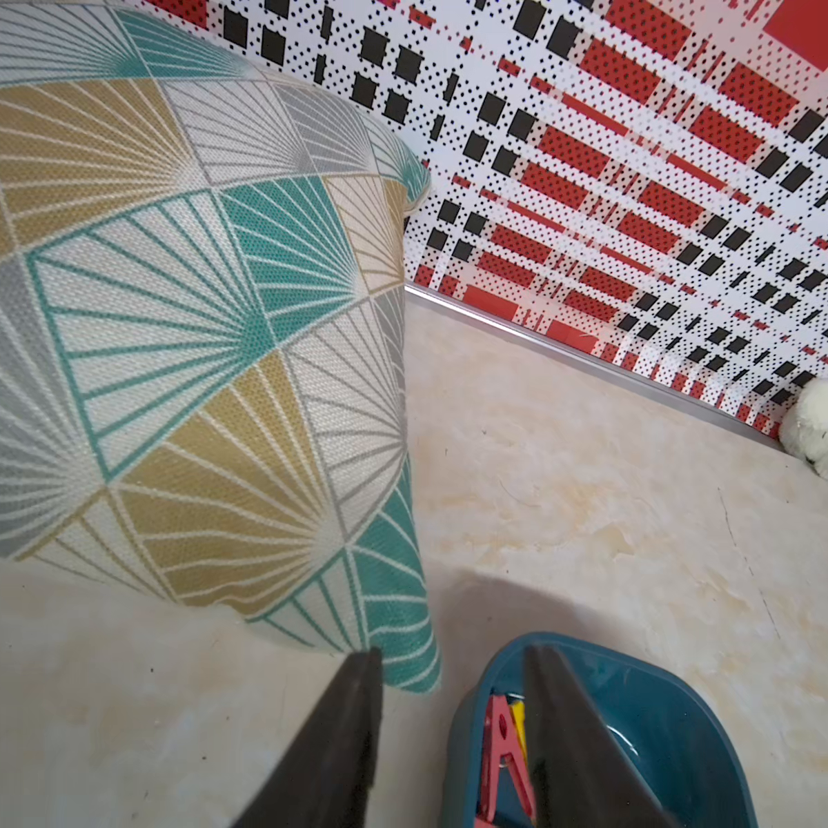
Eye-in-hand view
Projected onto the approach axis, the distance from the fingertips to the patterned pillow seen at column 90, row 222 comes to 11 cm.
Measured left/right from the fingertips, the patterned pillow seen at column 90, row 222 sits 13 cm left.
